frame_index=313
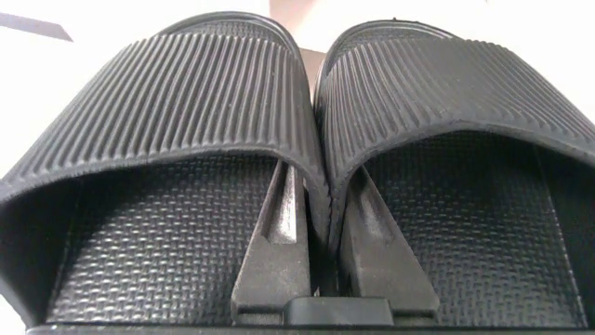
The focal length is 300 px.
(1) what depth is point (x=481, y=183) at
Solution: Approx. 12.5 centimeters.
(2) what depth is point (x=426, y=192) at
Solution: Approx. 11.4 centimeters.
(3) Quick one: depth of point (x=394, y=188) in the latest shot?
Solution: Approx. 11.6 centimeters.
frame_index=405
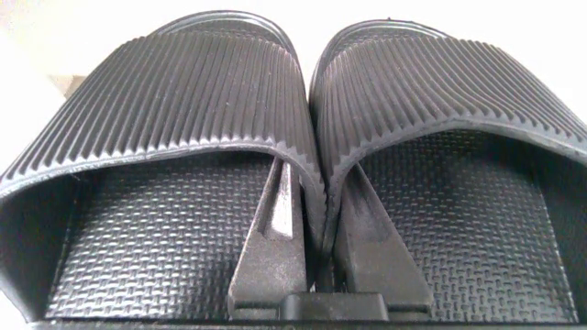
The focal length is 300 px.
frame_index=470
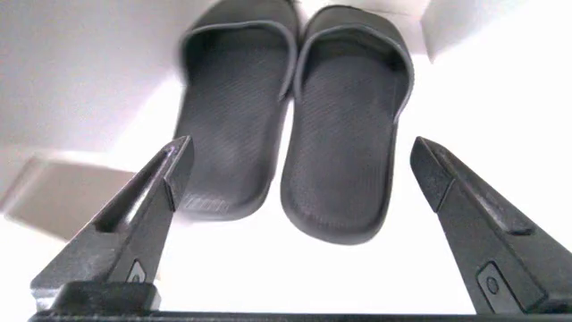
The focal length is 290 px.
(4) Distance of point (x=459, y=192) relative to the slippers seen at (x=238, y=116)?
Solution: Approx. 17.1 centimeters.
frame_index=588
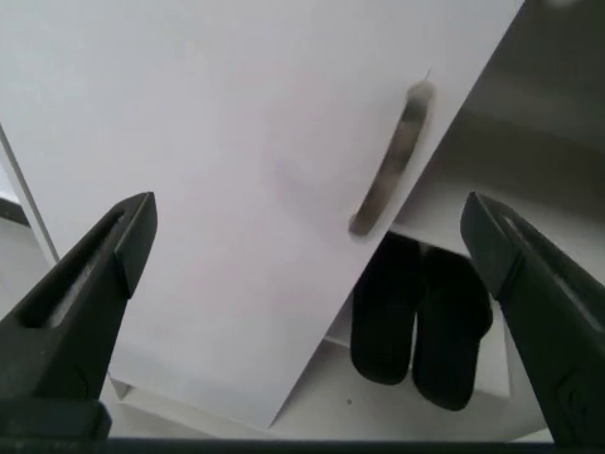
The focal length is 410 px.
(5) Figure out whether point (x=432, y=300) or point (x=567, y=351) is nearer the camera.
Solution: Point (x=567, y=351).
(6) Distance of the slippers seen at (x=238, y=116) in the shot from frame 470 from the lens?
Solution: Approx. 22.8 centimeters.
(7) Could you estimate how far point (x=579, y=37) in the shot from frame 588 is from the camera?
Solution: Approx. 41.7 centimeters.
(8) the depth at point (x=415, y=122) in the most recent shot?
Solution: Approx. 19.7 centimeters.
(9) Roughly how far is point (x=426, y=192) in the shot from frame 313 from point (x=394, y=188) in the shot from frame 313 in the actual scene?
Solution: Approx. 1.1 centimeters.
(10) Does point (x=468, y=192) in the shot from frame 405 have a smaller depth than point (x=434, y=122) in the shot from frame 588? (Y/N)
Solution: Y.
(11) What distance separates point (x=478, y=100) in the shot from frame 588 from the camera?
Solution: Approx. 47.4 centimeters.
